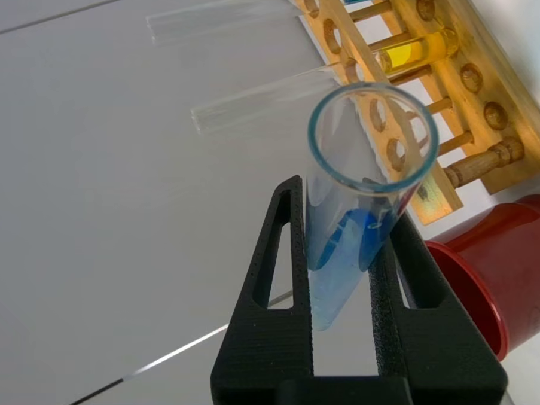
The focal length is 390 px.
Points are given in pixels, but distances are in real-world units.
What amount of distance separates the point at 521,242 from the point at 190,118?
1.168ft

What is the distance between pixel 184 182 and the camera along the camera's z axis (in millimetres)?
434

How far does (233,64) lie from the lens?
465 millimetres

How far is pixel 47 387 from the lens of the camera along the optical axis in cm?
38.6

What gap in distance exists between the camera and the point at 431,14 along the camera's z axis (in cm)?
25.9

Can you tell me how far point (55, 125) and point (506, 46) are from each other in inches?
17.25

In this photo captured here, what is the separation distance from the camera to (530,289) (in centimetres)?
20.2

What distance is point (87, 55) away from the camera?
46.2 cm

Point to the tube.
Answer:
(353, 230)

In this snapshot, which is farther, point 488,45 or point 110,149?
point 110,149

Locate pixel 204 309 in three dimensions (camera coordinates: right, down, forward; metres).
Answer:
(-0.066, 0.110, 0.404)

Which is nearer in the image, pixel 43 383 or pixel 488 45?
pixel 488 45

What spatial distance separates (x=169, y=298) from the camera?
407 mm

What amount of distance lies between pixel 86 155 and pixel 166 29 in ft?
0.586

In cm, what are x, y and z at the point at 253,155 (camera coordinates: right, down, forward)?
(-1.7, -5.3, 43.9)

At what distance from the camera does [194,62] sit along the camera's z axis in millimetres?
465

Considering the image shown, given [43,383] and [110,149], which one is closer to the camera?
[43,383]
